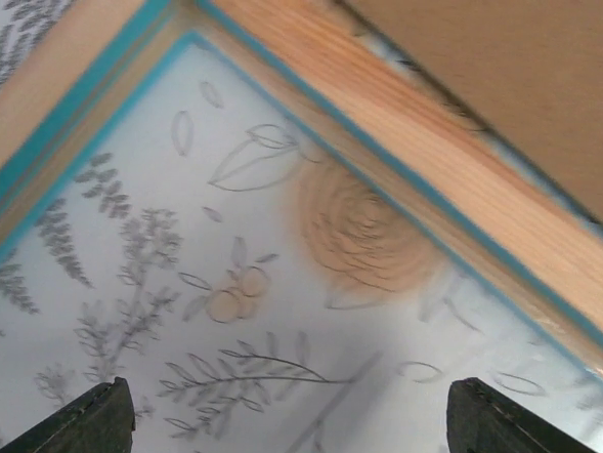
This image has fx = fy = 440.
Seen from the hand camera, aiming at the brown backing board located at column 579, row 74 calls for a shift up.
Moving straight along its axis, the tool tip reaches the level of the brown backing board located at column 579, row 74 after 5 cm.
To line the gripper up with the brown backing board located at column 579, row 74, it needs to move 7 cm to the right.
